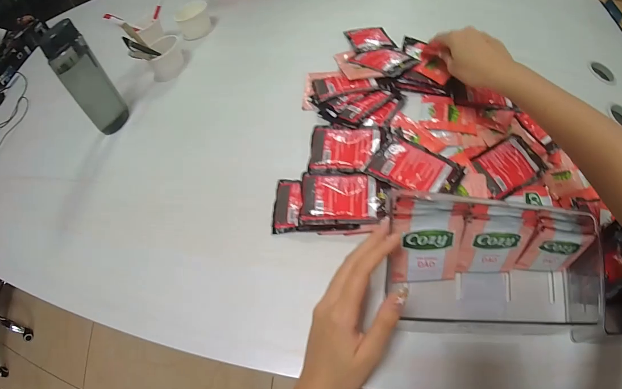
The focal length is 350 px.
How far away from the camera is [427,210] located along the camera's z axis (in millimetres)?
286

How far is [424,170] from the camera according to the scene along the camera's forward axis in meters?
0.362

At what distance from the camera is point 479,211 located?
10.75 inches

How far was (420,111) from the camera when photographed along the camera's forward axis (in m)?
0.436

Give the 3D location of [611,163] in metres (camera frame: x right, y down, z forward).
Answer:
(0.226, -0.033, 0.192)

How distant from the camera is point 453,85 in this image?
1.426 feet

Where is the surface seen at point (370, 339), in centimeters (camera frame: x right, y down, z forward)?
(4.3, 10.7, 24.1)

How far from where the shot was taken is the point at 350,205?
1.175 ft

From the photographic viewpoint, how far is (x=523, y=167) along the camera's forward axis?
1.161ft

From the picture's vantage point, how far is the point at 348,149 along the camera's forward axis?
15.57 inches

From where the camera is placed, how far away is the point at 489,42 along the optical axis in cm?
32.5

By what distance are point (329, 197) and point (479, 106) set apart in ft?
0.799

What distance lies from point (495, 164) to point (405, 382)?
0.850 feet

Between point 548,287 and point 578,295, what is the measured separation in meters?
0.040

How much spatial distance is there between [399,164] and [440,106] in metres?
0.125

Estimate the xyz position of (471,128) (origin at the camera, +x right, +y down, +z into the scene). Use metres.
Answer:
(0.198, -0.088, 0.400)
